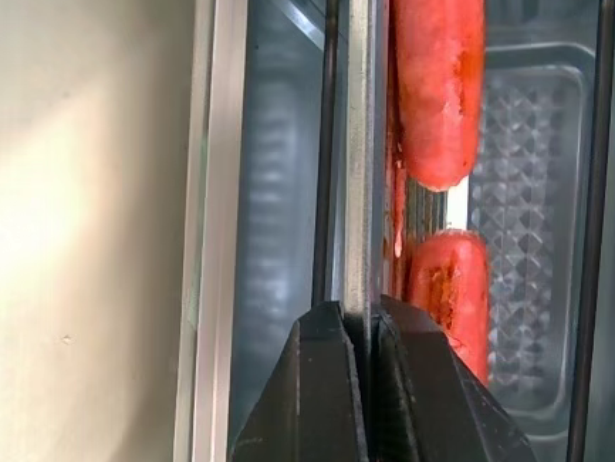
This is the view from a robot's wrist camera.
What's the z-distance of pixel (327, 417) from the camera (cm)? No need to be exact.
6
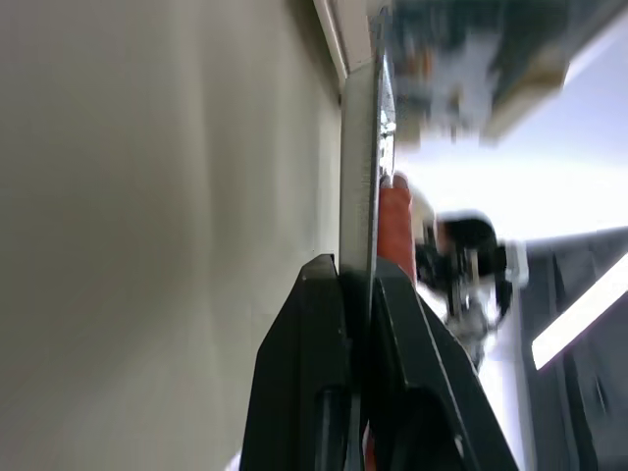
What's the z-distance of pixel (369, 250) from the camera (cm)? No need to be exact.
7
